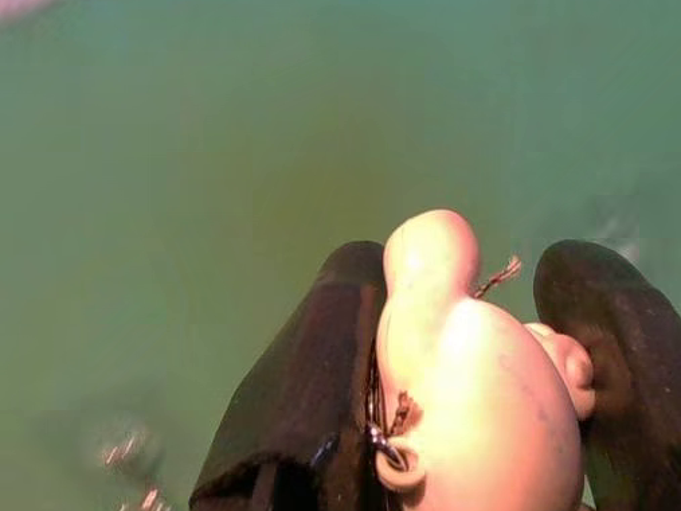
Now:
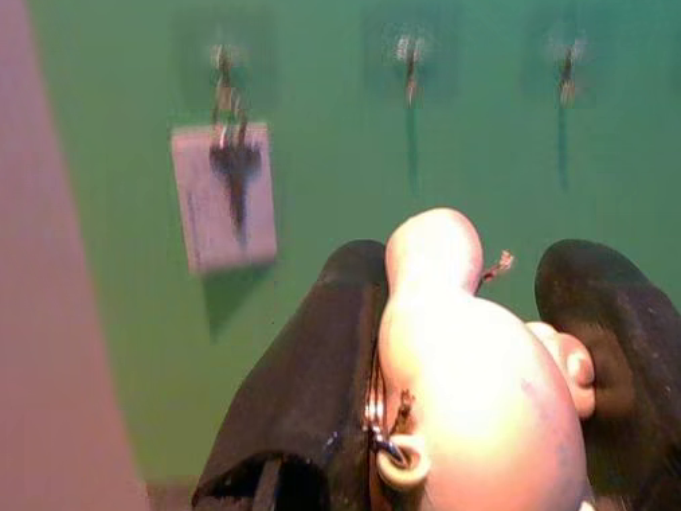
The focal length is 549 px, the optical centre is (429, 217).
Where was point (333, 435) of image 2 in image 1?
on the gripper
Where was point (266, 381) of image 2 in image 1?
on the gripper
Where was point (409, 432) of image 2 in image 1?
moved
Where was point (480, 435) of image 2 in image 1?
moved
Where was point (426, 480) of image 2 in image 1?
moved
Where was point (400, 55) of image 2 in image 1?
hidden
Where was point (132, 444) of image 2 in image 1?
out of view
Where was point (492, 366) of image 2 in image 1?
moved
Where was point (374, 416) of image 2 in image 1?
moved
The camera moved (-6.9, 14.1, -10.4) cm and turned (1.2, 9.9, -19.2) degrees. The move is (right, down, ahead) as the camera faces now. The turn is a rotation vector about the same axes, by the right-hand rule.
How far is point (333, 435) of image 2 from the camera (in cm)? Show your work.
Match in image 1: it moves with the camera, so can't triangulate
Depth by eye ≈ 5.5 cm
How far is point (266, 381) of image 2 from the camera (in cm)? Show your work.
Match in image 1: it moves with the camera, so can't triangulate
Depth by eye ≈ 6.2 cm
